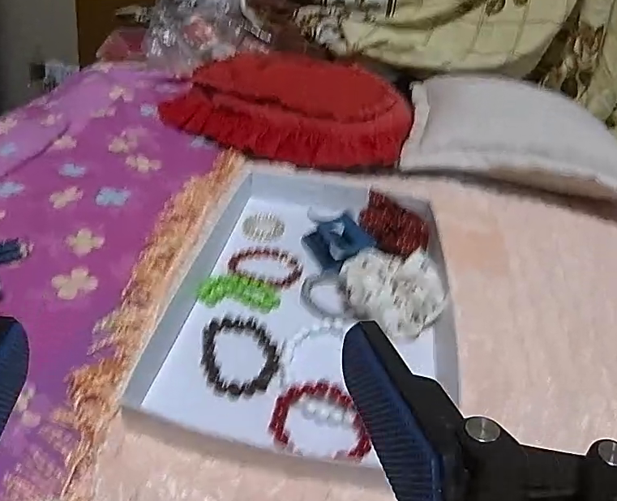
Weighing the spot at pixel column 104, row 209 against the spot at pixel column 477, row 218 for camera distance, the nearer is the spot at pixel column 104, row 209.
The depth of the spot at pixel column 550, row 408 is 35.7 centimeters.
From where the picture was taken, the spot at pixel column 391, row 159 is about 64.5 centimeters away.
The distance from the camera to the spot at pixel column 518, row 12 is 98.7 centimeters.
